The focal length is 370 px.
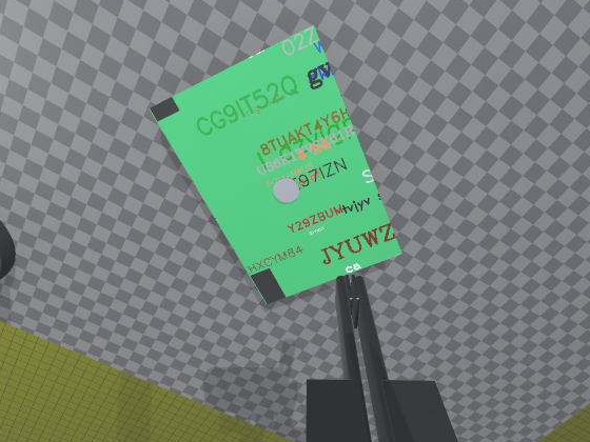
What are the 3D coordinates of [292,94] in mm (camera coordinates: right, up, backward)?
(-1, 85, -249)

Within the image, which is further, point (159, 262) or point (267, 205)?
point (159, 262)

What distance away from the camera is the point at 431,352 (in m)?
0.380

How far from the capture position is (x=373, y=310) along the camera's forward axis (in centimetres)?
35.9

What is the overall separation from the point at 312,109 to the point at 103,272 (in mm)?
243

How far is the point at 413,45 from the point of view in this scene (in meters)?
0.264

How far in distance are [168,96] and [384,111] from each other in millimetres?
163

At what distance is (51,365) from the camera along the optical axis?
55.90 inches

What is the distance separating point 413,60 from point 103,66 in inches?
8.83

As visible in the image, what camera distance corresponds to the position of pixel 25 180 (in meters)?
0.311

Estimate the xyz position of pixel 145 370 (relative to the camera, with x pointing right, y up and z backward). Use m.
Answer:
(-0.158, -0.160, -0.397)

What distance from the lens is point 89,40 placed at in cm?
26.7

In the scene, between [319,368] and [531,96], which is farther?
[319,368]

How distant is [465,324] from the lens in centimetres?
36.4

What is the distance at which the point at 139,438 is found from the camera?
1.584 metres

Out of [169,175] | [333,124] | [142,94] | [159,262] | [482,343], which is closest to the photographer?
[333,124]

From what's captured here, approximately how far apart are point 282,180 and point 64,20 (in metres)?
0.186

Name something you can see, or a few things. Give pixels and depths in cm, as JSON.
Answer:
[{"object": "book", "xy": [270, 143], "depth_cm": 26.3}, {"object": "coin", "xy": [286, 189], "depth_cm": 27.5}]
